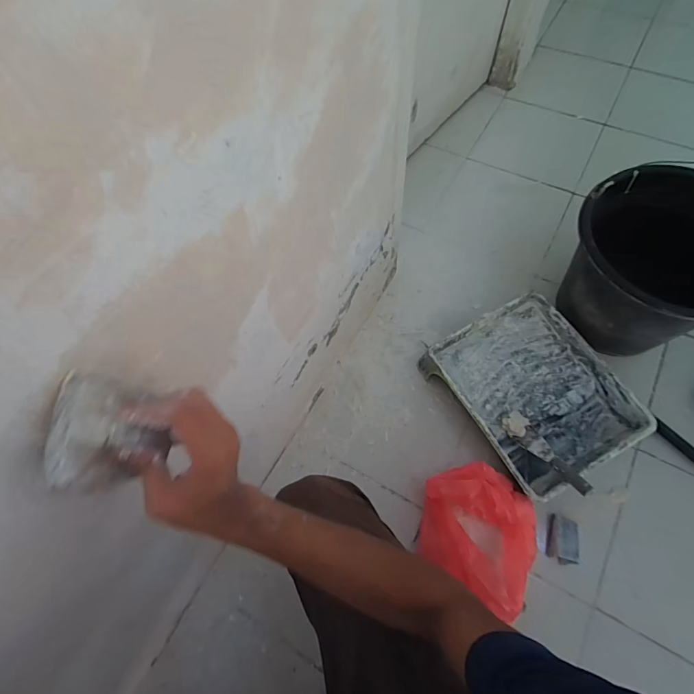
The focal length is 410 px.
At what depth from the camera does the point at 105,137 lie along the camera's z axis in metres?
0.243

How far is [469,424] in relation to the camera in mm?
838

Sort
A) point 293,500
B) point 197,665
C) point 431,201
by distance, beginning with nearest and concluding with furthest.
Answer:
point 293,500, point 197,665, point 431,201

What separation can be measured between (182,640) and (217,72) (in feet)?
2.703

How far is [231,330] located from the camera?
0.468 m

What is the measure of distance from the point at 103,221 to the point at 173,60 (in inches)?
4.35

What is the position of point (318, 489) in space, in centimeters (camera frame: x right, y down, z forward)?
(-4.1, 20.4, 59.0)

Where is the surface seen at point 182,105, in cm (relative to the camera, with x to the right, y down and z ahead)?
(-11.2, -16.5, 28.1)

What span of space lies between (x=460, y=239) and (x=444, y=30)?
47.8 centimetres

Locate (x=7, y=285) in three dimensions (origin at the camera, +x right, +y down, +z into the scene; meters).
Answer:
(-0.192, -0.035, 0.233)

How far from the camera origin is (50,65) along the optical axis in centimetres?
20.2

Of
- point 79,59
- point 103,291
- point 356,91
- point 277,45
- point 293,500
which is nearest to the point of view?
point 79,59

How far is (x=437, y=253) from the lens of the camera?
3.462 ft

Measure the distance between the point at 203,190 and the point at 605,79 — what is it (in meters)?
1.539

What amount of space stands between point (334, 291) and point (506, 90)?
3.386ft

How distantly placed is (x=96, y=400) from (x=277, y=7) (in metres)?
0.326

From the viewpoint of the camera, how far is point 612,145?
1.135 meters

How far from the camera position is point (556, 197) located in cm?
107.6

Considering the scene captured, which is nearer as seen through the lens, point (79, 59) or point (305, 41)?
point (79, 59)

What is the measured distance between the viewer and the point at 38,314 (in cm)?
25.7

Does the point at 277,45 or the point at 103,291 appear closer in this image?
the point at 103,291

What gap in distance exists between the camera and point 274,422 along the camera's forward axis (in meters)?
0.781

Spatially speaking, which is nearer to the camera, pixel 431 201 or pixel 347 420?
pixel 347 420
